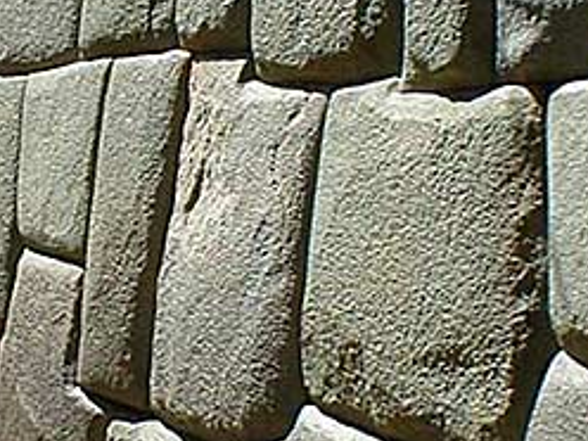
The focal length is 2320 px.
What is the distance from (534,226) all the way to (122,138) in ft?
5.48

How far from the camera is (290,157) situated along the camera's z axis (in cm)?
445

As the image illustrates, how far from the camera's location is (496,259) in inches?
150

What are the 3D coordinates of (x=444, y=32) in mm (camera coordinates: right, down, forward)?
(252, -319, 3984)

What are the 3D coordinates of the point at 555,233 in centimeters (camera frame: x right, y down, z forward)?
(40, 2, 368)

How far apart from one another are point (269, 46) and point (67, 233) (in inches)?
43.0

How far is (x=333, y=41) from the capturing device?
432 cm

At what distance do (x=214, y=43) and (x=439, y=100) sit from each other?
966mm

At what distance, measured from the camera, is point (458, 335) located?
3.89m

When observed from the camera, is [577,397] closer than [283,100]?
Yes

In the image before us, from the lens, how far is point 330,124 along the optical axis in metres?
4.33

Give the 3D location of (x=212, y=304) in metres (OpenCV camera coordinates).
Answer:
(-0.17, 0.17, 4.75)

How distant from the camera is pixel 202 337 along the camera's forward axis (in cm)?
477

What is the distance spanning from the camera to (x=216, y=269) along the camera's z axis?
15.5ft

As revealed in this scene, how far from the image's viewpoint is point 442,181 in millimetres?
3942

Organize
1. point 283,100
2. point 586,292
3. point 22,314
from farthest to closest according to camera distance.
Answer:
point 22,314 > point 283,100 > point 586,292

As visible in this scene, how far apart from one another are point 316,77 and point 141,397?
1.03 metres

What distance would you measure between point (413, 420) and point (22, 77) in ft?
7.14

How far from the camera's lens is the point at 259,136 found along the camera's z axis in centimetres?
458

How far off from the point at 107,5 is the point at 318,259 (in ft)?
4.08

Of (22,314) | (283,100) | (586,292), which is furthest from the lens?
(22,314)

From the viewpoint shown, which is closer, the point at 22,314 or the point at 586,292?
the point at 586,292

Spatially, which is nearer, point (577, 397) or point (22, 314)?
point (577, 397)
